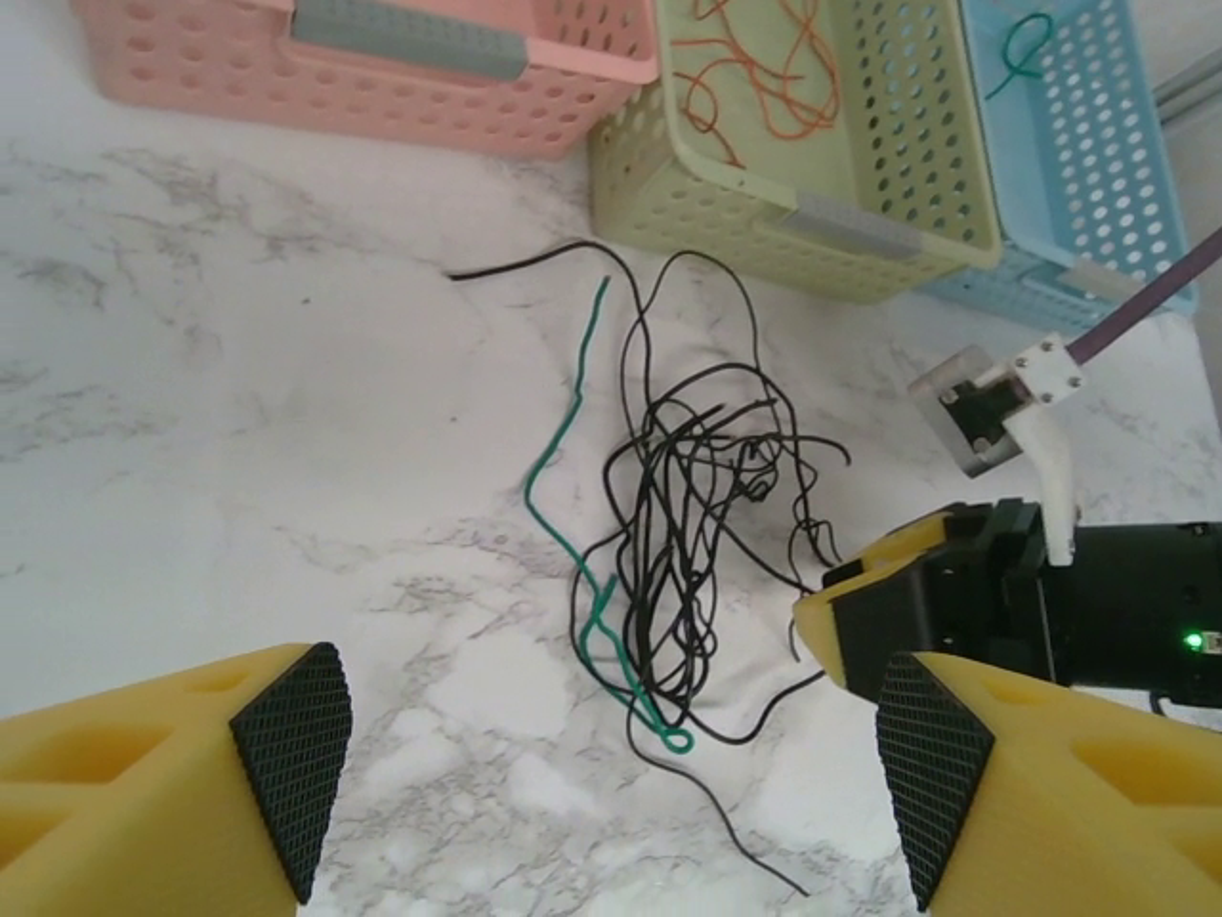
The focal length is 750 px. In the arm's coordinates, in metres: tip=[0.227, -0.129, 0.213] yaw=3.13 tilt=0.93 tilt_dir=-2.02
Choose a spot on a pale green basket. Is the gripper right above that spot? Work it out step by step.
Pale green basket: at (816, 201)
Going straight down, the gripper lands at: (336, 685)
Error right in the picture ≈ 0.162 m
Error up in the picture ≈ 0.204 m
Picture right, in the arm's axes = (cos(yaw), sin(yaw)) = (cos(3.13), sin(3.13)) = (-1.000, 0.012)
Picture up, in the arm's axes = (-sin(yaw), cos(yaw)) = (-0.012, -1.000)
Move = error right · picture right + error up · picture up = 0.162 · (-1.000, 0.012) + 0.204 · (-0.012, -1.000) = (-0.164, -0.202) m
Goal = tip + move = (0.227, -0.129) + (-0.164, -0.202) = (0.063, -0.331) m
Length of the move = √((-0.164)² + (-0.202)²) = 0.260 m
Lined up (within 0.02 m)? 0.260 ≥ 0.02, so no
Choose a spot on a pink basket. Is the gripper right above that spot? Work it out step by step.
Pink basket: at (226, 58)
Going straight down, the gripper lands at: (336, 685)
Error right in the picture ≈ -0.069 m
Error up in the picture ≈ 0.205 m
Picture right, in the arm's axes = (cos(yaw), sin(yaw)) = (cos(3.13), sin(3.13)) = (-1.000, 0.012)
Picture up, in the arm's axes = (-sin(yaw), cos(yaw)) = (-0.012, -1.000)
Move = error right · picture right + error up · picture up = -0.069 · (-1.000, 0.012) + 0.205 · (-0.012, -1.000) = (0.067, -0.206) m
Goal = tip + move = (0.227, -0.129) + (0.067, -0.206) = (0.294, -0.335) m
Length of the move = √(0.067² + (-0.206)²) = 0.217 m
Lined up (within 0.02 m)? 0.217 ≥ 0.02, so no
